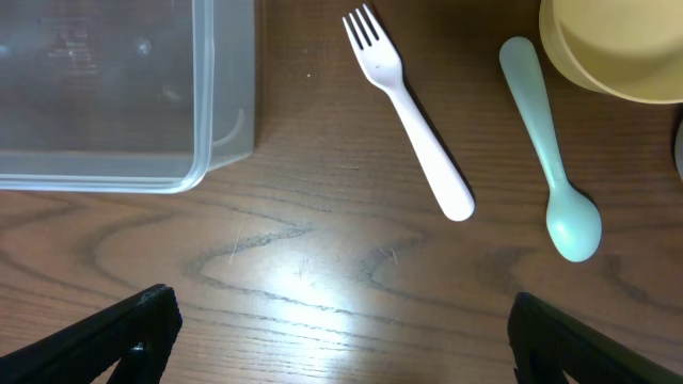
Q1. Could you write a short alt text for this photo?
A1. A robot gripper's view of a fork, a spoon, a clear container and a yellow cup or bowl on a wooden surface.

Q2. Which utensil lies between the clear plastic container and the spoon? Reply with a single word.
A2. Fork

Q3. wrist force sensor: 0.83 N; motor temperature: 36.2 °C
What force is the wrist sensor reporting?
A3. The wrist force sensor reads 0.83 N.

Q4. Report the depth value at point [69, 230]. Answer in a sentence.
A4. It's 11.4 in away.

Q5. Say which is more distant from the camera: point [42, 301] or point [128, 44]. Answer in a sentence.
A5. Point [42, 301], it's more distant.

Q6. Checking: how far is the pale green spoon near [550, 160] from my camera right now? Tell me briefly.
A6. Maybe 9.2 in.

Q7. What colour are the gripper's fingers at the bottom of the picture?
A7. The gripper's fingers are black.

